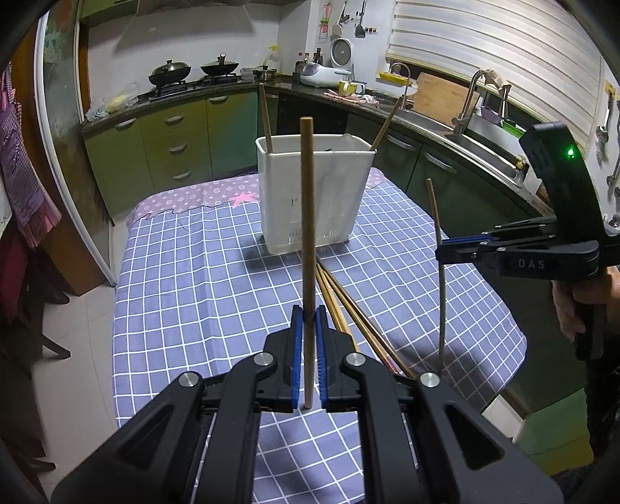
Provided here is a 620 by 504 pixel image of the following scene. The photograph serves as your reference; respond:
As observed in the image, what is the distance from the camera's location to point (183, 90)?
3.935 feet

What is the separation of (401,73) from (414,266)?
1.56 m

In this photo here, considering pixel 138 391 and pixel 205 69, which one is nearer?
pixel 138 391

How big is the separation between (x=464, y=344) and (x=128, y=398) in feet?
1.42

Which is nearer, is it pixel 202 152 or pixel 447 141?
pixel 447 141

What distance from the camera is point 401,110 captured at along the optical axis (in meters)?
1.05

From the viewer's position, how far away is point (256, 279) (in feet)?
1.03

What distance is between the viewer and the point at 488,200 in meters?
0.63

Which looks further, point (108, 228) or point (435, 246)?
point (108, 228)

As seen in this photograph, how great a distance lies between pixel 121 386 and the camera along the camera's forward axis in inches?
7.12

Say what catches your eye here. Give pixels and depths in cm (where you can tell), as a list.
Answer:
- white utensil holder (319, 195)
- sink (486, 152): 79.5 cm
- upright wooden chopstick (307, 217)
- table (194, 279): 30.2 cm

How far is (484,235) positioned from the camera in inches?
6.86

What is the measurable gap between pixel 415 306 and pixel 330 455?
22.5 centimetres

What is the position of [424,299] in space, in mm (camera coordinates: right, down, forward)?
(172, 65, 316)

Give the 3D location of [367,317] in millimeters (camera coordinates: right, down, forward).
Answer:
(75, 78, 286)

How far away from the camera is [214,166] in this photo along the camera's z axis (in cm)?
164.7

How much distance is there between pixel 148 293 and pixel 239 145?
1683 millimetres

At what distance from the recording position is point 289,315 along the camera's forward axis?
0.927 ft
